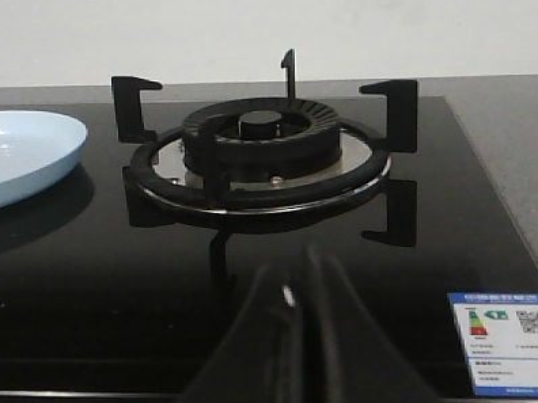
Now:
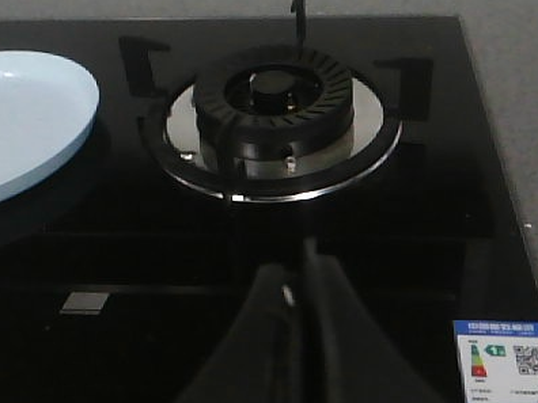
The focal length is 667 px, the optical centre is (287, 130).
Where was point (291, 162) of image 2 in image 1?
[278, 181]
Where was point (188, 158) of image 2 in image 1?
[172, 182]
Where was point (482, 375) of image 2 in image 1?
[483, 333]
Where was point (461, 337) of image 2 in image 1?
[457, 305]
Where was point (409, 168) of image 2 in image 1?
[399, 190]
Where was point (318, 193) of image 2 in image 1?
[306, 206]
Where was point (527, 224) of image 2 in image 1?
[524, 231]
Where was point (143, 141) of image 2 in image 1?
[127, 176]
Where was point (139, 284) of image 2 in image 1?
[109, 274]
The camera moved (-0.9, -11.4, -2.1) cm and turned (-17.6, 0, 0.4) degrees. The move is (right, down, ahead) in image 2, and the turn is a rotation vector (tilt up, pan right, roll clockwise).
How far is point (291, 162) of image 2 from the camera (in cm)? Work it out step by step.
Same point in image 1: (278, 181)
Lens distortion: small
Corrected for the turn = (278, 181) rotated by (17.6, 0, -0.4) degrees = (277, -27)
Shift in y = -27 - 162 = -189 px
Pixels from centre = -27 - 130 = -157 px
Depth = (focal length · move down - pixels from centre · move ahead) / shift = (667 · (-11.4) - (-157) · (-2.1)) / (-189) = (-7603.8 - 329.7) / (-189) = -7933.5 / (-189) = 42.0 cm
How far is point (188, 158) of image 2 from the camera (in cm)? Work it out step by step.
Same point in image 1: (172, 182)
Lens distortion: small
Corrected for the turn = (172, 182) rotated by (17.6, 0, -0.4) degrees = (169, -25)
Shift in y = -25 - 158 = -183 px
Pixels from centre = -25 - 130 = -155 px
Depth = (focal length · move down - pixels from centre · move ahead) / shift = (667 · (-11.4) - (-155) · (-2.1)) / (-183) = (-7603.8 - 325.5) / (-183) = -7929.3 / (-183) = 43.3 cm
